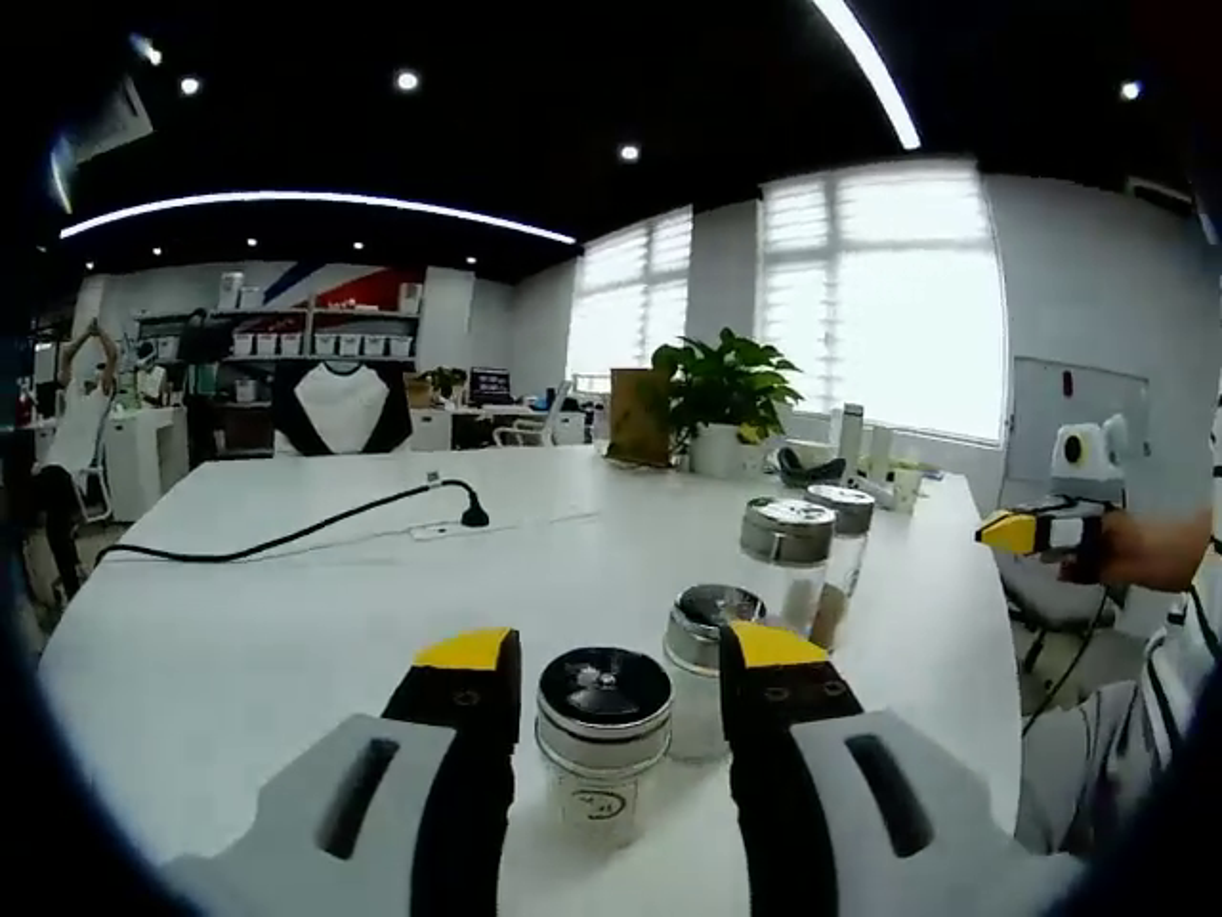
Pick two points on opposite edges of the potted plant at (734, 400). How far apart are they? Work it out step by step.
Real size ≈ 30.6 cm
Endpoints: (668, 418), (788, 386)
Size in the image = sqrt((788 - 668)^2 + (418 - 386)^2) = 124 px
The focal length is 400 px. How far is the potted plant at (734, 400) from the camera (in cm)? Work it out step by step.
Distance = focal length * real size / size in the image = 400 * 30.6 / 124 = 98.7 cm
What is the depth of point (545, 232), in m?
3.467
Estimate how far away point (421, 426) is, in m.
2.524
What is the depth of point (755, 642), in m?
0.088
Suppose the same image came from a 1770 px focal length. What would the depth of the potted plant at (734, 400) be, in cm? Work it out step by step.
Distance = focal length * real size / size in the image = 1770 * 30.6 / 124 = 436.8 cm
